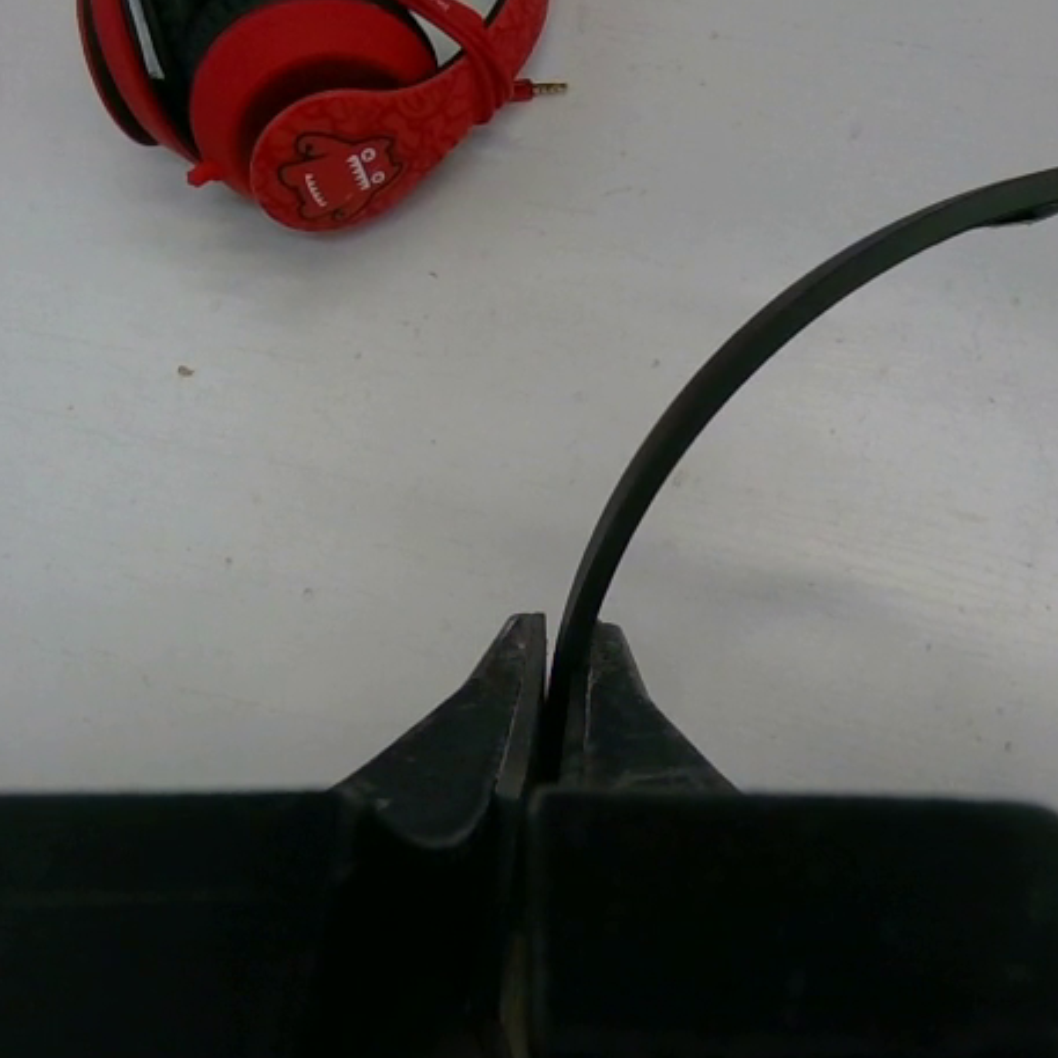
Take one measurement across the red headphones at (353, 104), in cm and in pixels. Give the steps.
True size: about 14.0 cm
Edge pixels: (105, 104), (503, 104)
Size in the image = 503 - 105 = 398 px
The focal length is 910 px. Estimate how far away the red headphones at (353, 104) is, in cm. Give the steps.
Depth = focal length * true size / size in the image = 910 * 14.0 / 398 = 32.0 cm
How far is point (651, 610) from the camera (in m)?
0.326
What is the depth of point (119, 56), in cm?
29.9
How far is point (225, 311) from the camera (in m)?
0.363
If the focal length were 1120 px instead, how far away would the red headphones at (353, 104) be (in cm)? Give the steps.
Depth = focal length * true size / size in the image = 1120 * 14.0 / 398 = 39.4 cm
